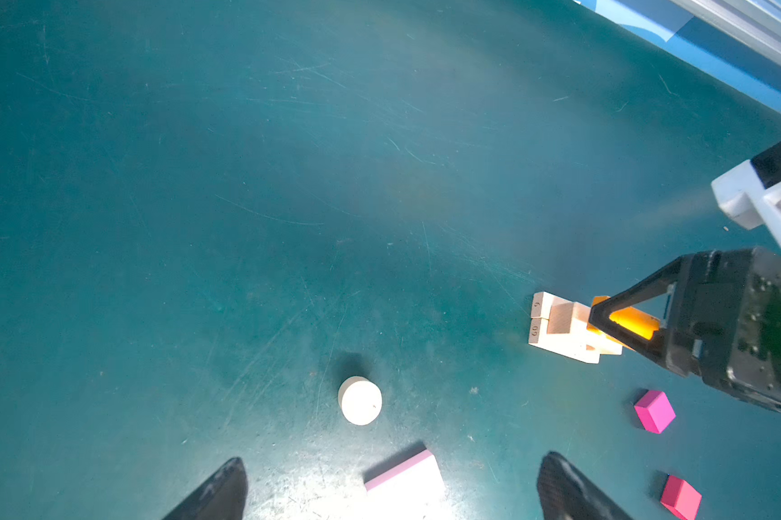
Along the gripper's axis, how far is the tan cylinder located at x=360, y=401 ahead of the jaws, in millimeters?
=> 107 mm
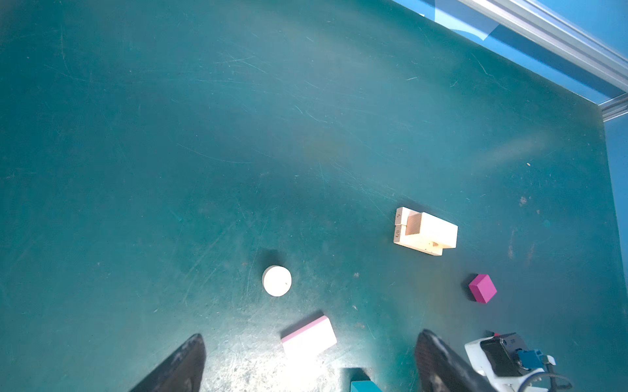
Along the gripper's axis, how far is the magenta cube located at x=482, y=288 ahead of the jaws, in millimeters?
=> 189 mm
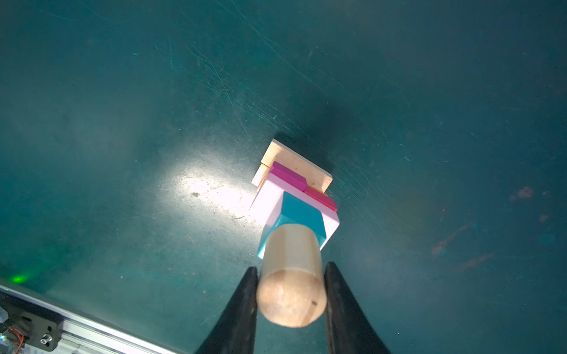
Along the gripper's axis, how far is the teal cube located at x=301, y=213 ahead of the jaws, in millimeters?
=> 34 mm
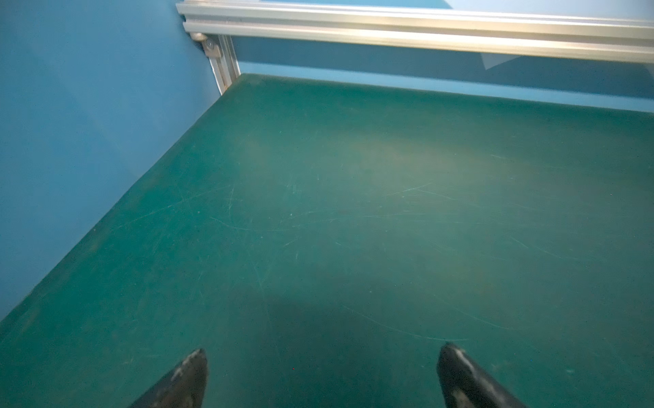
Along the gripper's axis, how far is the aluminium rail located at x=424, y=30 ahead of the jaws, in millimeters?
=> 265 mm
